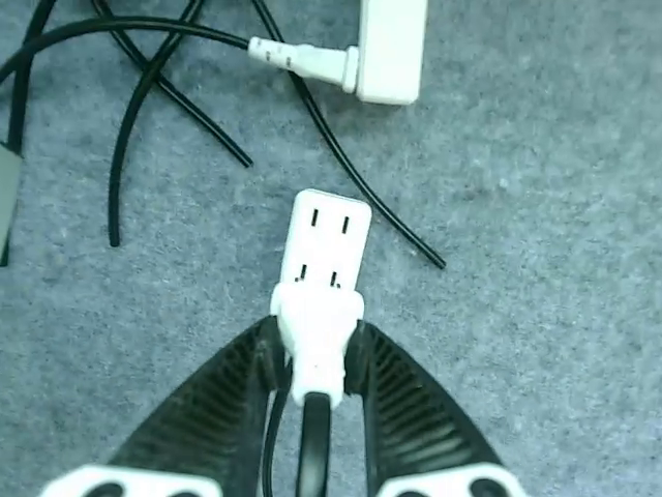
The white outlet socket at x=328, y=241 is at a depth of 17.2 centimetres.
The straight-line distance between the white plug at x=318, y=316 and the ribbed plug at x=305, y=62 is 8.9 centimetres.
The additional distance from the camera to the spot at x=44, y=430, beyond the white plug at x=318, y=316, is 10.0 centimetres.
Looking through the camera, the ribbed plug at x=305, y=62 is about 15.9 centimetres away.
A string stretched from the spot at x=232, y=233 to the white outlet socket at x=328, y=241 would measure 4.9 centimetres.
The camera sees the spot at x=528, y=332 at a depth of 19.9 centimetres.
